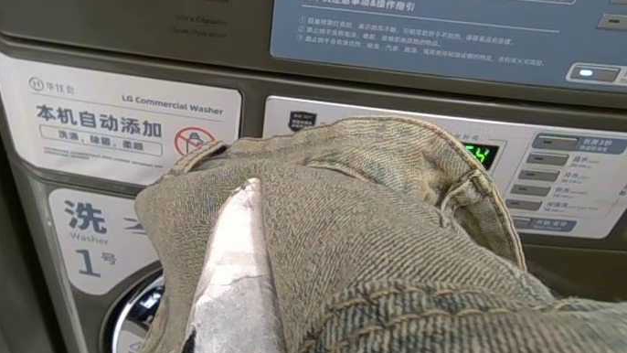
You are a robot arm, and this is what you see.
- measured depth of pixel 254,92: 40.9 centimetres.
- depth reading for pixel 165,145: 44.4 centimetres.
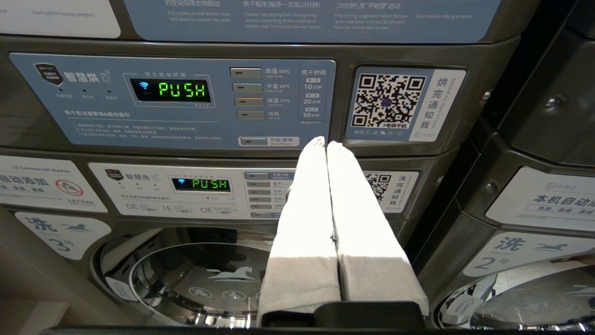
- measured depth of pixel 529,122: 33.5 centimetres.
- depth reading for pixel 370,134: 32.5 centimetres.
